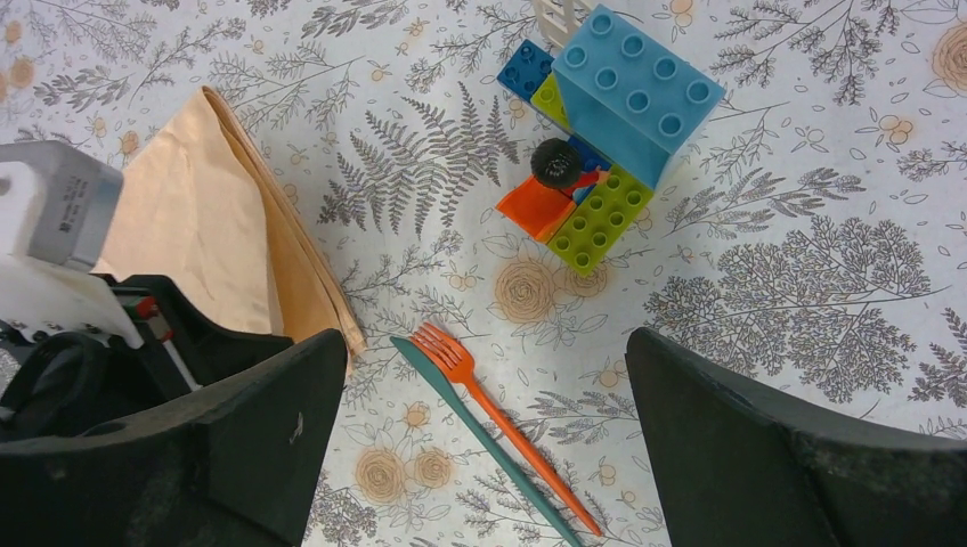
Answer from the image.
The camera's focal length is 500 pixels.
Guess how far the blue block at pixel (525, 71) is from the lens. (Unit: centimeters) 31.8 cm
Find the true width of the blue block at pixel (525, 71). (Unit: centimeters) 2.6 cm
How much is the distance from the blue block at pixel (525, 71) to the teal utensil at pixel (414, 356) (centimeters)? 20.5 cm
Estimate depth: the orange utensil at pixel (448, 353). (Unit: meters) 0.339 m
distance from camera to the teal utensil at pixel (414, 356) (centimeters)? 34.7 cm
